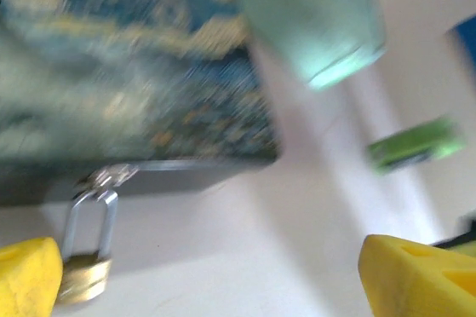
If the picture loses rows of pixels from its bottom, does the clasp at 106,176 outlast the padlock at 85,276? Yes
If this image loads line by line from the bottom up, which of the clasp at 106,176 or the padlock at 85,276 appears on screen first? The padlock
